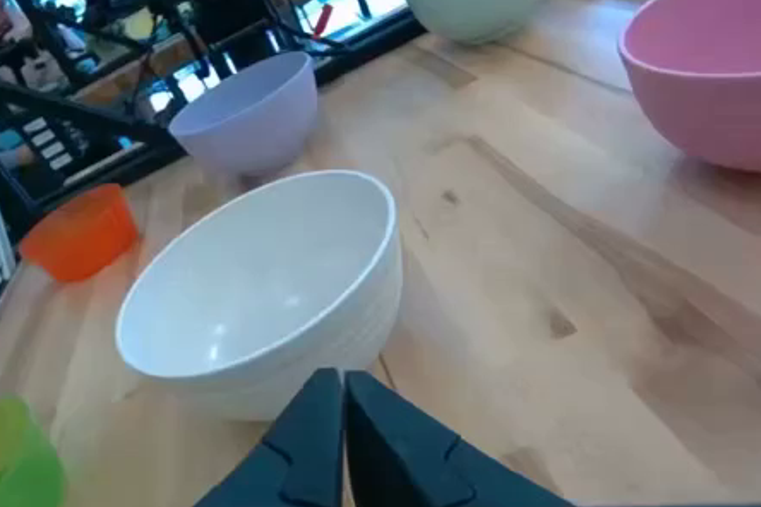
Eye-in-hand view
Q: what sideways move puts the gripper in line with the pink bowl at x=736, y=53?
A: 0.226 m right
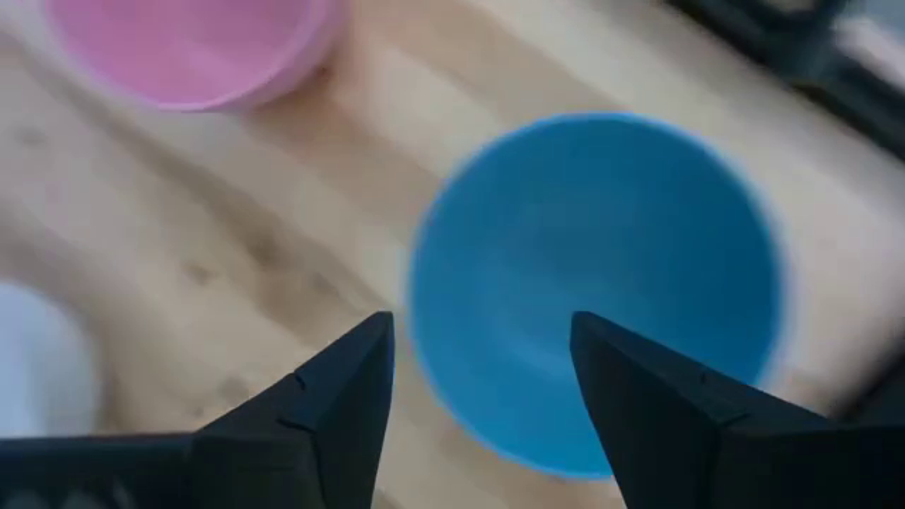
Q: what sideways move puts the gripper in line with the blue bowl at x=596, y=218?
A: 0.068 m right
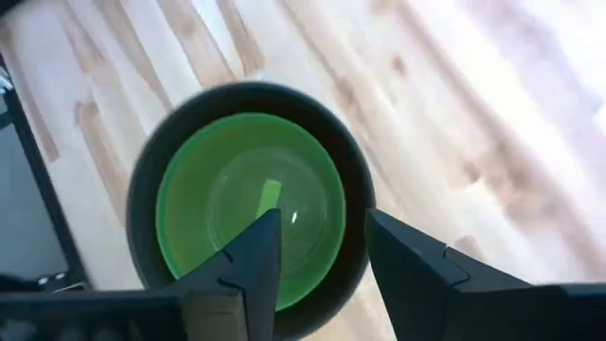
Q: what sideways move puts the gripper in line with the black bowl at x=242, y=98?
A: 0.046 m left
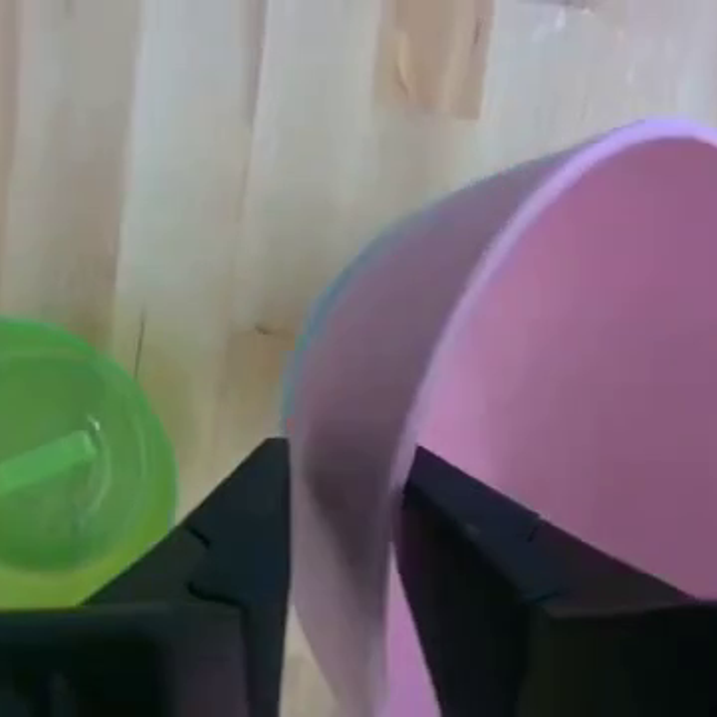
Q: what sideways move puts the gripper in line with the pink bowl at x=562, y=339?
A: 0.058 m right
